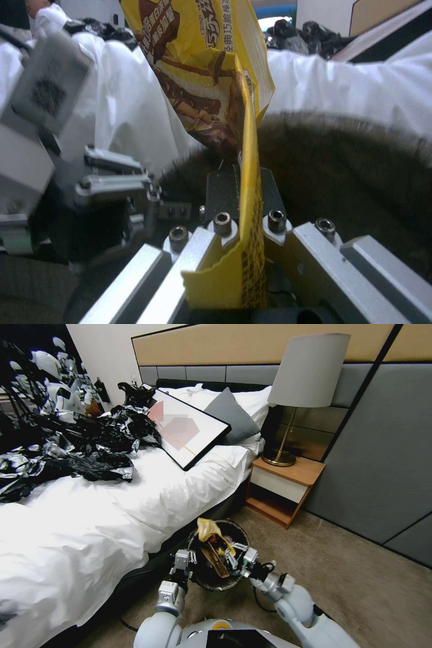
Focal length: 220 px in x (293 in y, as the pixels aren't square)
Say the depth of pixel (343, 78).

I'd estimate 33.4 centimeters.

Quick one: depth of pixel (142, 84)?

I'd estimate 32.9 centimeters.

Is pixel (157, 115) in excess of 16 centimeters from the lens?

yes

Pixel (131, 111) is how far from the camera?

The camera is 31.9 centimeters from pixel (131, 111).

